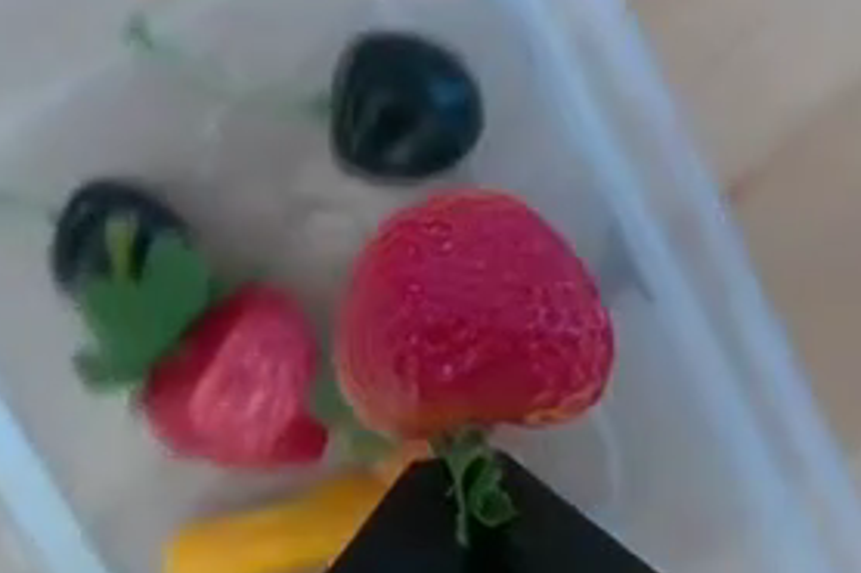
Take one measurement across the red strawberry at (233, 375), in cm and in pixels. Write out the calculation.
Physical size ≈ 4.5 cm
Edge pixels: (78, 286), (320, 425)
Size in pixels = sqrt((320 - 78)^2 + (425 - 286)^2) = 279 px
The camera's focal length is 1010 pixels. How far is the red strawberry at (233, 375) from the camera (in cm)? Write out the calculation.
Distance from the camera = focal length * physical size / size in pixels = 1010 * 4.5 / 279 = 16.3 cm
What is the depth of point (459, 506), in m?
0.090
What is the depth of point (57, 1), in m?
0.181
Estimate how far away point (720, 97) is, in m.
0.166
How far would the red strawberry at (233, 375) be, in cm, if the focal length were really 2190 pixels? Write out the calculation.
Distance from the camera = focal length * physical size / size in pixels = 2190 * 4.5 / 279 = 35.3 cm
